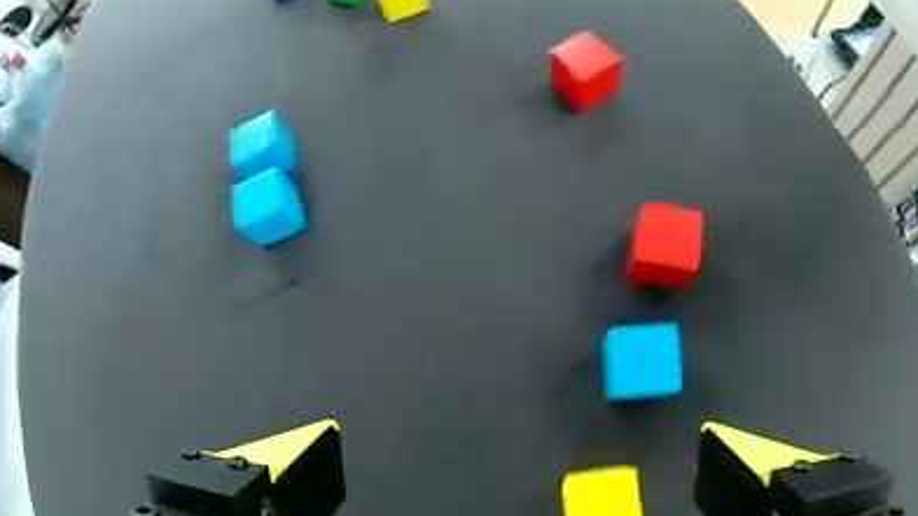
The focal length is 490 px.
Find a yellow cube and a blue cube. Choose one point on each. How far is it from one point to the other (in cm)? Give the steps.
Yellow cube: at (601, 498), depth ≈ 18.4 cm
Blue cube: at (643, 356), depth ≈ 20.3 cm
Difference in the image plane ≈ 6.1 cm
Depth difference = 20.3 - 18.4 = 1.9 cm
Straight-line distance = √(difference in the image plane² + depth difference²) = √(6.1² + 1.9²) = 6.4 cm
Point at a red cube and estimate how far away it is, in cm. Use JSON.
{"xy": [585, 64], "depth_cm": 26.0}
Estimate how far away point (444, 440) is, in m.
0.23
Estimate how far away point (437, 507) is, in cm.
21.4
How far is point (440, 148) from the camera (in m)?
0.28
